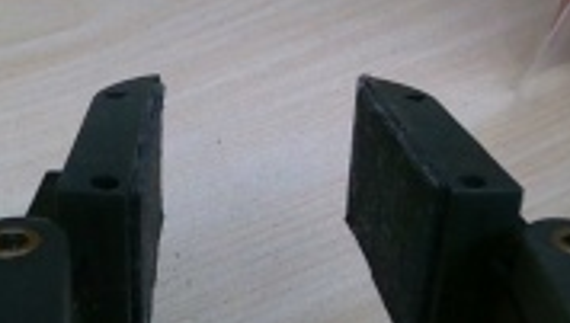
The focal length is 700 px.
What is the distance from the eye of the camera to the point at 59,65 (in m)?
0.169

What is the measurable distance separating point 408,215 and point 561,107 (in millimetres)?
118

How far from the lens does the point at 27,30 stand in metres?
0.173

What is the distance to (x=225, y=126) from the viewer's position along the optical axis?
16.9 centimetres

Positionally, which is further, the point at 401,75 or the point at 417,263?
the point at 401,75

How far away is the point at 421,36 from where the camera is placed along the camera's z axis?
19.6 cm

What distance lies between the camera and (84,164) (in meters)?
0.083

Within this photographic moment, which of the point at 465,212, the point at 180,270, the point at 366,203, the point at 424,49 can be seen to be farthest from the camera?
the point at 424,49

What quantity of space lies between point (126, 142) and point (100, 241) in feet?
0.049

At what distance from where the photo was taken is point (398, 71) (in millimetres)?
188

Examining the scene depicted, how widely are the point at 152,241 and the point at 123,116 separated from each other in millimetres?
18

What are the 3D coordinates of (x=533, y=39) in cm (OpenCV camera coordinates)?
(7.0, -3.5, 20.4)

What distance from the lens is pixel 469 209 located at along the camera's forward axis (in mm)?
81

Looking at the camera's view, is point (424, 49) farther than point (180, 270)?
Yes

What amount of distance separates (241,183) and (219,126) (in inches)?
0.65

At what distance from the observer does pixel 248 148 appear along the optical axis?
0.167m

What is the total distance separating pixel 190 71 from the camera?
6.93 inches

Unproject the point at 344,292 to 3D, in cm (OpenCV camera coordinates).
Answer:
(1.2, 2.8, 15.3)

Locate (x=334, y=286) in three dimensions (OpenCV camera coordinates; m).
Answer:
(0.010, 0.027, 0.153)

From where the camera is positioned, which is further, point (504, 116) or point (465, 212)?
point (504, 116)

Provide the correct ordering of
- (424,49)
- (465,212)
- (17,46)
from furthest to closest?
(424,49) > (17,46) > (465,212)

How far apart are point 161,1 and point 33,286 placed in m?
0.133
